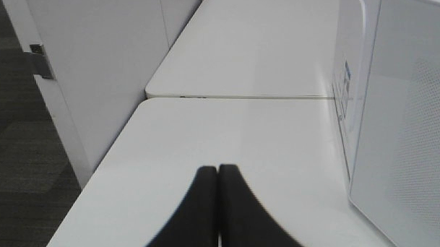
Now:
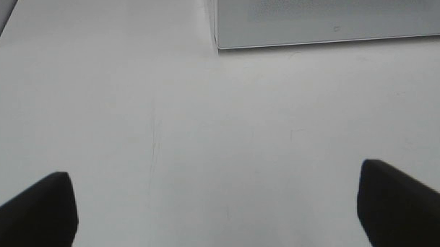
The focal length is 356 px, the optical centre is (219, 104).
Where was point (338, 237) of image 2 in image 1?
out of view
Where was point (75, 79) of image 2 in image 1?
hidden
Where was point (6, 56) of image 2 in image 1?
[107, 180]
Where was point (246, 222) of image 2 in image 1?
out of view
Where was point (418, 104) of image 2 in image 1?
out of view
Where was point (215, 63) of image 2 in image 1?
[356, 228]
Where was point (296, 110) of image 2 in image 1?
out of view
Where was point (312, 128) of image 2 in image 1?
out of view
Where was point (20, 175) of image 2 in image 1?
out of view
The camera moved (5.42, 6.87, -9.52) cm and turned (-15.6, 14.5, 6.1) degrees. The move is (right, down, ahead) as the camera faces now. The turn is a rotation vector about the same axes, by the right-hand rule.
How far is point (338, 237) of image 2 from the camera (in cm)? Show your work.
Same point in image 1: out of view, so can't triangulate
Estimated depth ~ 35.3 cm
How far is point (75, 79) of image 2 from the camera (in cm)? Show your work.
Same point in image 1: hidden, so can't triangulate
Estimated depth ~ 50.5 cm
